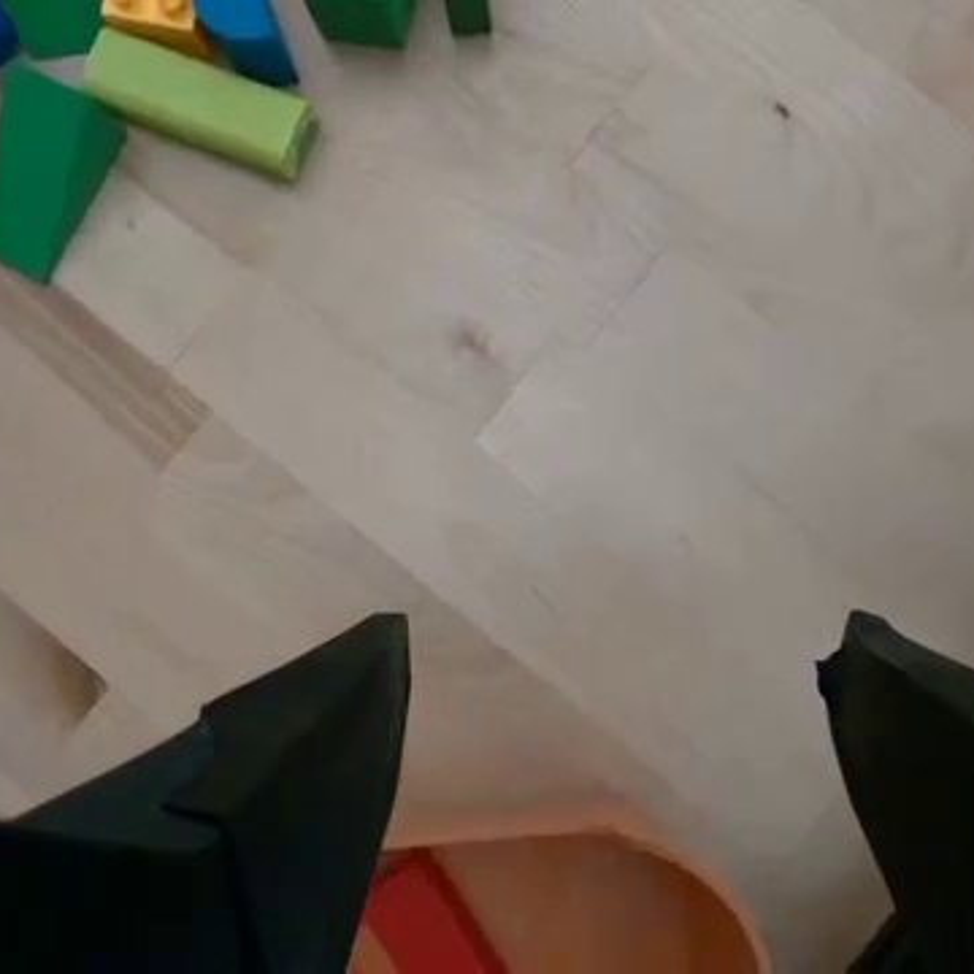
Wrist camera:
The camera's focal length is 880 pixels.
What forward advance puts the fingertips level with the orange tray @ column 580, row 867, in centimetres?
12.9 centimetres
